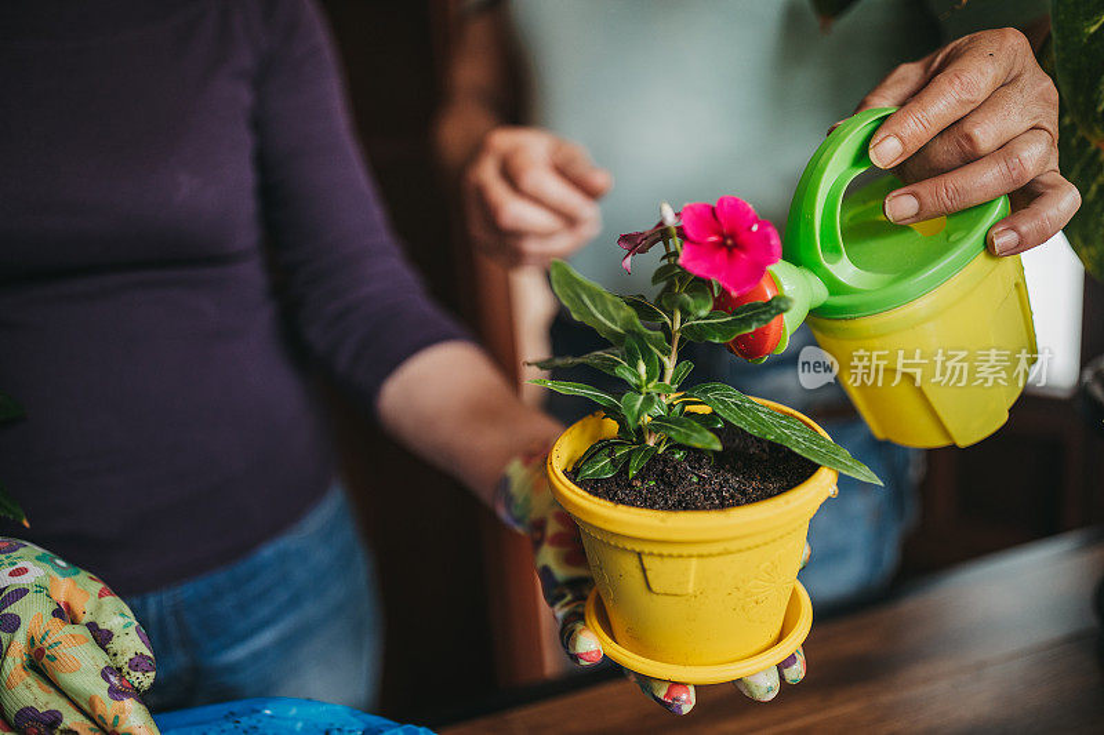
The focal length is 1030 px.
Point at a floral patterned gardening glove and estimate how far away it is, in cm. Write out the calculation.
Pixel: (578, 582)
Opposite edges: (496, 497), (766, 701)
Size in pixels = √((766 − 496)² + (701 − 497)²) = 338 px
Actual size ≈ 18.6 cm
Depth = focal length × actual size ÷ size in pixels = 1030 × 18.6 ÷ 338 = 56.7 cm
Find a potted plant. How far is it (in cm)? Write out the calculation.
Pixel: (692, 454)
Opposite edges: (687, 206), (696, 681)
Size in pixels = √((696 − 687)² + (681 − 206)²) = 475 px
Actual size ≈ 20.9 cm
Depth = focal length × actual size ÷ size in pixels = 1030 × 20.9 ÷ 475 = 45.3 cm
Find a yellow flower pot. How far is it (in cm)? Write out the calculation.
Pixel: (692, 561)
Opposite edges: (556, 498), (791, 592)
Size in pixels = √((791 − 556)² + (592 − 498)²) = 253 px
Actual size ≈ 11.1 cm
Depth = focal length × actual size ÷ size in pixels = 1030 × 11.1 ÷ 253 = 45.2 cm
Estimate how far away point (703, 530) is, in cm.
42.6
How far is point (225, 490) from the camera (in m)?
0.74
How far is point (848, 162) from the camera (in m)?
0.46
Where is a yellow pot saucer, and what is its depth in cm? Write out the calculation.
Pixel: (718, 670)
Opposite edges: (602, 648), (803, 640)
Size in pixels = √((803 − 602)² + (648 − 640)²) = 201 px
Actual size ≈ 9.4 cm
Depth = focal length × actual size ÷ size in pixels = 1030 × 9.4 ÷ 201 = 48.2 cm
